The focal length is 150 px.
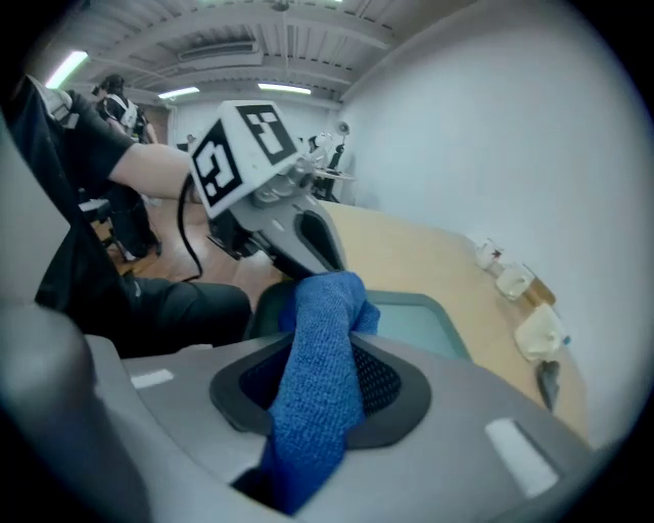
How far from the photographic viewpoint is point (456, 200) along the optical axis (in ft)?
2.680

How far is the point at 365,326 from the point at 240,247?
0.136m

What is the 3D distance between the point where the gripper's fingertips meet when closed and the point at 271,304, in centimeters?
6.1

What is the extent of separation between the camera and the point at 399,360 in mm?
60

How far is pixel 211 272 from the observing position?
991 millimetres

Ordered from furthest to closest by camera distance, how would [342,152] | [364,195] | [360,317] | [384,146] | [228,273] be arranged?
[342,152] > [364,195] > [384,146] > [228,273] > [360,317]

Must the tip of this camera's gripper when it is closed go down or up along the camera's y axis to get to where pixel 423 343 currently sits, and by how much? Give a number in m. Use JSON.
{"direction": "down", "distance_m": 0.050}

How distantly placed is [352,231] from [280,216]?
247 mm

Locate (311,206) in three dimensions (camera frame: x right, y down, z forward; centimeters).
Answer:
(-1.5, -5.5, 16.9)

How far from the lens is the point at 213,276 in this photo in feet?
3.179

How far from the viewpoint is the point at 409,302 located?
0.198 m

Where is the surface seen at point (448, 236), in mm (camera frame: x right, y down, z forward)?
(528, -82, 556)

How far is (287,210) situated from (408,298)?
7.72 inches

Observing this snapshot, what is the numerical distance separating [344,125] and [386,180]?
751mm

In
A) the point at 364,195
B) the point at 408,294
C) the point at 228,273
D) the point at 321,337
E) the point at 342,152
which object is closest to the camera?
the point at 321,337

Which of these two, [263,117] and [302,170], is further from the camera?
[302,170]

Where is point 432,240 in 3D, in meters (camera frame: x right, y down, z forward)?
(0.362, -0.051, 0.455)

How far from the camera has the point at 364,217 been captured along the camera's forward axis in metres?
0.456

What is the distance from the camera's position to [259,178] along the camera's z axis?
85mm

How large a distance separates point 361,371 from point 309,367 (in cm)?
3.0

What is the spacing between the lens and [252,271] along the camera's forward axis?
1096mm

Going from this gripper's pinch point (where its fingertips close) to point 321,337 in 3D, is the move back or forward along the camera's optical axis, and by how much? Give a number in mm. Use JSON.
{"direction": "back", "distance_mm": 26}

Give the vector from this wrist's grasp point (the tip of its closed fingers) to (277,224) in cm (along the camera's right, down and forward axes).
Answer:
(-3.3, -8.0, 1.9)

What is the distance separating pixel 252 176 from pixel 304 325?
9.6cm

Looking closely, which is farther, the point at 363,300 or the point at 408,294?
the point at 408,294

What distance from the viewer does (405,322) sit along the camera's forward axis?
0.169m

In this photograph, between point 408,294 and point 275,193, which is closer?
point 275,193
